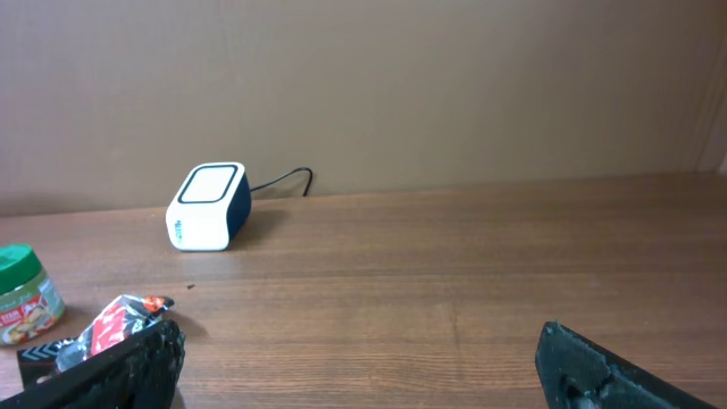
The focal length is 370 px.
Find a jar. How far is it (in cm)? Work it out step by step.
Pixel: (31, 302)
Edge pixels: (32, 249), (32, 336)
Size in pixels = 336 − 249 = 87 px
True size ≈ 9.0 cm
Depth = focal length × true size ÷ size in pixels = 370 × 9.0 ÷ 87 = 38.3 cm
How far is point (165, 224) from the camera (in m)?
0.597
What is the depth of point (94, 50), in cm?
56.5
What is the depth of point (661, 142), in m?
0.587
